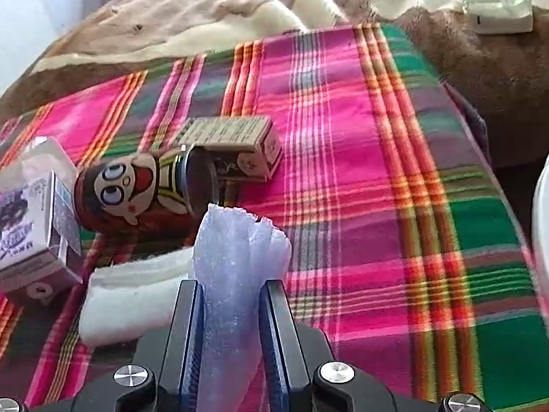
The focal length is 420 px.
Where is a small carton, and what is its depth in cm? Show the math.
Position in the image: (243, 147)
Edges: (226, 116), (228, 181)
Apparent size = sqrt((228 - 226)^2 + (181 - 116)^2) = 65 px
True size ≈ 4.3 cm
Depth = focal length * true size / apparent size = 420 * 4.3 / 65 = 27.8 cm
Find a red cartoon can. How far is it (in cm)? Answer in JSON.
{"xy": [153, 192], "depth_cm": 23.7}
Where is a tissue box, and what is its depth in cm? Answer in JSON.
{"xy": [32, 248], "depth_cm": 21.0}
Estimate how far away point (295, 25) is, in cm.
57.4
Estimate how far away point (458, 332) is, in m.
0.154
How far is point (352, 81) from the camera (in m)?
0.326
